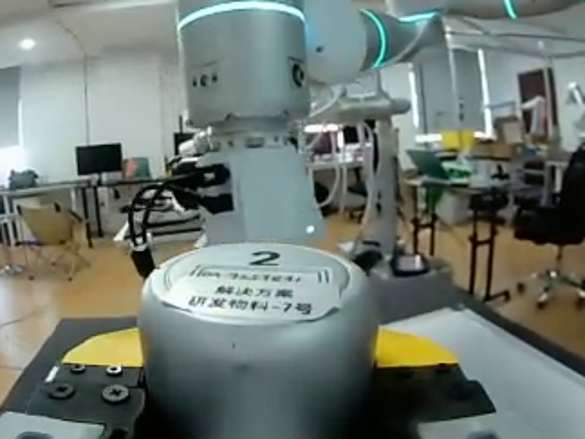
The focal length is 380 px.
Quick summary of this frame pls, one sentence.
A wrist or gripper camera view of an indoor lab or office, with a rounded grey robot part carrying a printed label up close, a grey robot arm with glowing cyan rings behind it, and desks and chairs in the background.
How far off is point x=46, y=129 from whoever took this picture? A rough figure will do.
Point x=46, y=129 sits 409 centimetres from the camera.
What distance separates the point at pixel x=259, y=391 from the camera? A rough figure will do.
The picture puts the point at pixel x=259, y=391 at a depth of 6 centimetres.
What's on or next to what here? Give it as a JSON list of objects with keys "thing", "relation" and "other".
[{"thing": "white label with black text", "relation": "on", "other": "rounded grey part in the foreground"}, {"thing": "yellow pieces", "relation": "next to", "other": "rounded grey part in the foreground"}, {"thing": "black monitor", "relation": "on", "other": "desk at the left"}]
